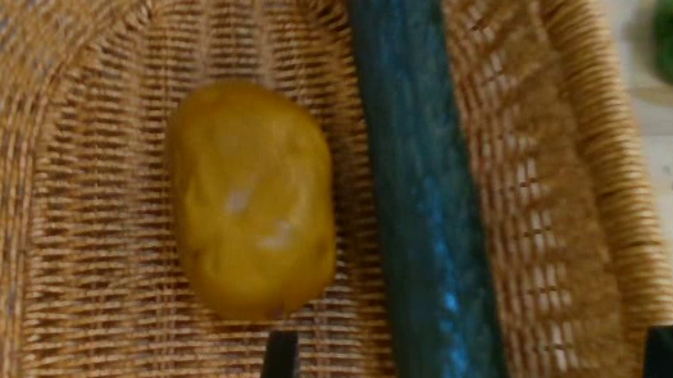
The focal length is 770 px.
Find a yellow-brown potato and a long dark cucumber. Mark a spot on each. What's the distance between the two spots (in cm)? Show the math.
Yellow-brown potato: at (253, 199), depth ≈ 26.7 cm
Long dark cucumber: at (424, 204), depth ≈ 27.0 cm
Gap in the image plane ≈ 6.0 cm
Depth gap = 27.0 − 26.7 = 0.3 cm
Distance = √(gap in the image plane² + depth gap²) = √(6.0² + 0.3²) = 6.0 cm
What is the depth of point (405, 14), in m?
0.281
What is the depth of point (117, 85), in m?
0.341
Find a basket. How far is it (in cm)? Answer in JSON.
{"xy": [40, 295], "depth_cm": 30.5}
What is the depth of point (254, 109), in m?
0.281
